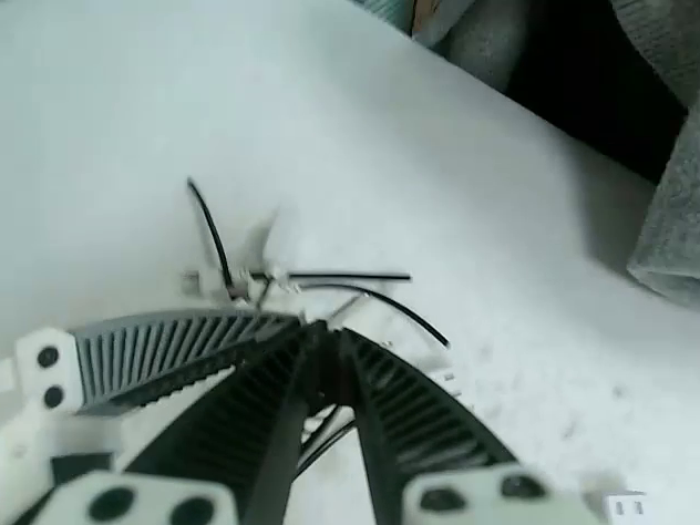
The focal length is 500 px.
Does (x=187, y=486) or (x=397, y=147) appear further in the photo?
(x=397, y=147)

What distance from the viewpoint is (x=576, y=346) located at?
0.358 metres

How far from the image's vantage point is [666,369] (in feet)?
1.151

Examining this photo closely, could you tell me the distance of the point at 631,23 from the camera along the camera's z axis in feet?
1.018

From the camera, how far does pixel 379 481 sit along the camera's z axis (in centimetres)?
8.9

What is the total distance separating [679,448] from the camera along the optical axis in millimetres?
330

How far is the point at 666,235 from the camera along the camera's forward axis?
1.017 feet

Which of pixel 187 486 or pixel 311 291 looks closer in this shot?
pixel 187 486

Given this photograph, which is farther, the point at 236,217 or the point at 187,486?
the point at 236,217

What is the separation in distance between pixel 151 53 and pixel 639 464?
519mm

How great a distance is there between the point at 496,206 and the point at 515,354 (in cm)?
12.2

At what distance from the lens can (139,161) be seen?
421 mm

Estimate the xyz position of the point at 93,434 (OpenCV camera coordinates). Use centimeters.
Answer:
(-6.6, 4.4, 13.0)

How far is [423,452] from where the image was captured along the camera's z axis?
0.085 metres

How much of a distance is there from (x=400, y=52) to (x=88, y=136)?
0.288m

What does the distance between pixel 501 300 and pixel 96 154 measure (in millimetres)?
349

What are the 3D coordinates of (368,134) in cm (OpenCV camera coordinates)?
(1.6, -11.1, 43.4)

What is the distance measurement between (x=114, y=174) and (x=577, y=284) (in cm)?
37.8

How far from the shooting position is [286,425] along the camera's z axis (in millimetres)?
99

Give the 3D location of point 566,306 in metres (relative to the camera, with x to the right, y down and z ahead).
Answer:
(0.162, 0.033, 0.370)

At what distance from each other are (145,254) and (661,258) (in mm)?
363
